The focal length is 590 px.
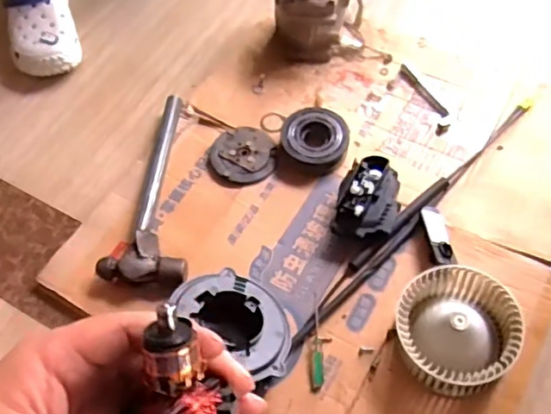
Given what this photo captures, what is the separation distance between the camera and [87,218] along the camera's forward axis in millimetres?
899

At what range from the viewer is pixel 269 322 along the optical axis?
74.0 cm

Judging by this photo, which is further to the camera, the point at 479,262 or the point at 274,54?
the point at 274,54

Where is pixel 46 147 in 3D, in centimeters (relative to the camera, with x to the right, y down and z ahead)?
(-38.7, -10.0, 99.2)

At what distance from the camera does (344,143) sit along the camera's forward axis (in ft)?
2.935

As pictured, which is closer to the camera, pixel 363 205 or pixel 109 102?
pixel 363 205

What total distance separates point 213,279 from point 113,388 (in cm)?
49.5

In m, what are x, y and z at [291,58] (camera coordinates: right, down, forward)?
(0.029, -0.266, 1.053)

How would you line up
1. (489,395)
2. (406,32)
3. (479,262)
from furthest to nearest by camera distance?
(406,32) > (479,262) > (489,395)

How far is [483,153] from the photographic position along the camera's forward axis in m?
0.909

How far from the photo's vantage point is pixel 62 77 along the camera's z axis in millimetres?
1076

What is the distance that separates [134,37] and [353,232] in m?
0.613

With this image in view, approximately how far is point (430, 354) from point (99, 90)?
0.724 meters

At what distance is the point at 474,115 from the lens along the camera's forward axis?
0.955 m

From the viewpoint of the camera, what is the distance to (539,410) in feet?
2.362

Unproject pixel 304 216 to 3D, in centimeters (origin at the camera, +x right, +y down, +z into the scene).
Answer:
(4.3, 1.3, 87.6)

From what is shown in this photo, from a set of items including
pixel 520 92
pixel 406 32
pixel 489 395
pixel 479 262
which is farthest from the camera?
pixel 406 32

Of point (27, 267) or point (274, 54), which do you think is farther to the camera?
point (274, 54)

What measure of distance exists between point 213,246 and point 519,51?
64.8cm

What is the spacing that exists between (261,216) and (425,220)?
238mm

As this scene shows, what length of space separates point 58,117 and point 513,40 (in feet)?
2.700

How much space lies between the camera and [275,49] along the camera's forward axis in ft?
3.499

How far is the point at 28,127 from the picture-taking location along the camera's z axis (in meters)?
1.022
